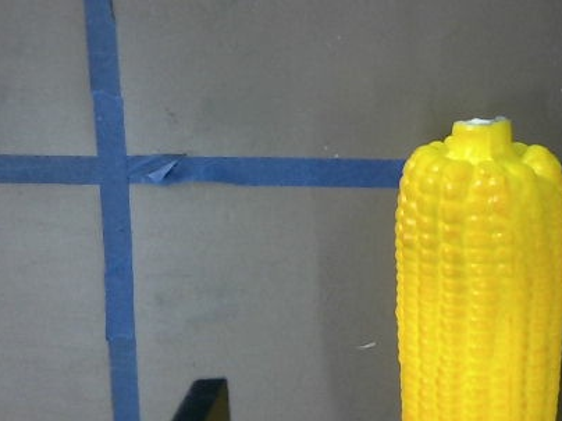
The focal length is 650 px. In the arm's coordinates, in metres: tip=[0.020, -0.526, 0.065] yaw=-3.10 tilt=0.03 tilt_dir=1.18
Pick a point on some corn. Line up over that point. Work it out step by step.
Corn: pixel (484, 200)
Where the gripper would land: (417, 343)
Offset right in the picture ≈ 0.018 m
Offset up in the picture ≈ 0.043 m
Picture right, in the arm's axes = (cos(yaw), sin(yaw)) = (cos(-3.10), sin(-3.10)) = (-0.999, -0.042)
Picture up, in the arm's axes = (-sin(yaw), cos(yaw)) = (0.042, -0.999)
Move = offset right × picture right + offset up × picture up = 0.018 × (-0.999, -0.042) + 0.043 × (0.042, -0.999) = (-0.016, -0.044) m
Goal = tip + move = (0.020, -0.526) + (-0.016, -0.044) = (0.004, -0.570) m
Length of the move = √((-0.016)² + (-0.044)²) = 0.047 m
Lined up already (within 0.02 m)? 0.047 ≥ 0.02, so no
